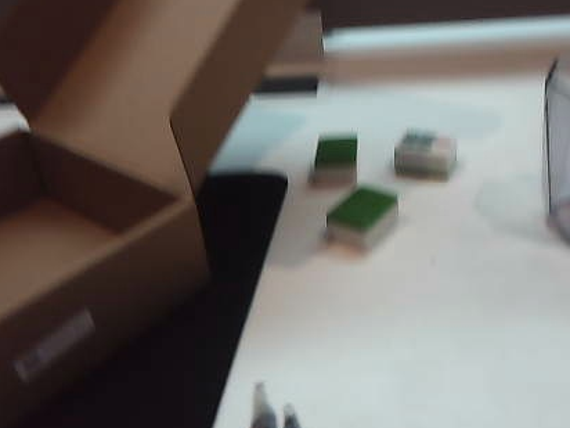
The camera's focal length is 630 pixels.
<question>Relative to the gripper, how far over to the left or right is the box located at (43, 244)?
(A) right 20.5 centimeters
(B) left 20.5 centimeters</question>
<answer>B</answer>
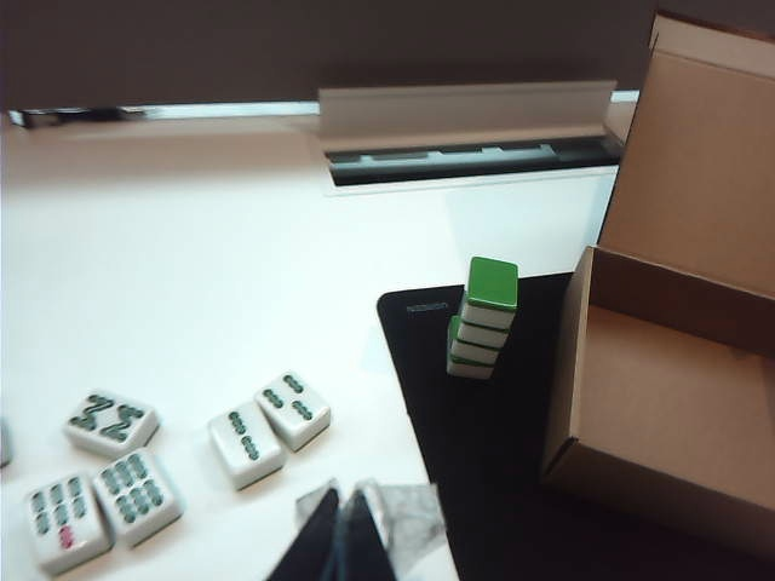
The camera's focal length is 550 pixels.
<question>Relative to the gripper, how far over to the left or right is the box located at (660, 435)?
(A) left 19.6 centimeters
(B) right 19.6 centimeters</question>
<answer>B</answer>
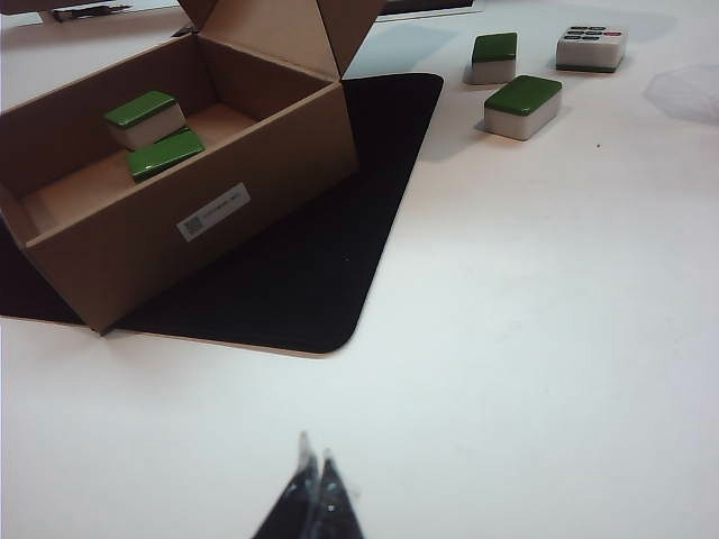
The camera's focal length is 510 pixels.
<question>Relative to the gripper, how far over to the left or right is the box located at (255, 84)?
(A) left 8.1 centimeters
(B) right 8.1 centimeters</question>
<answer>A</answer>
